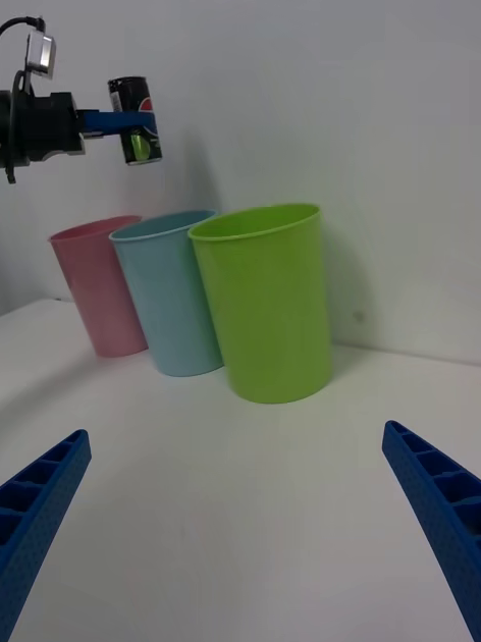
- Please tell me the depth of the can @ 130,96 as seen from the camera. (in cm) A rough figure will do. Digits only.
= 51
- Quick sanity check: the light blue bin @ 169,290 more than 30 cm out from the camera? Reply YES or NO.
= YES.
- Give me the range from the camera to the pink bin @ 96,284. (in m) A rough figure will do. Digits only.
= 0.63
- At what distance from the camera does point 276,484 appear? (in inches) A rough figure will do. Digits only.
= 16
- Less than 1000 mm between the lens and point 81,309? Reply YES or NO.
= YES.
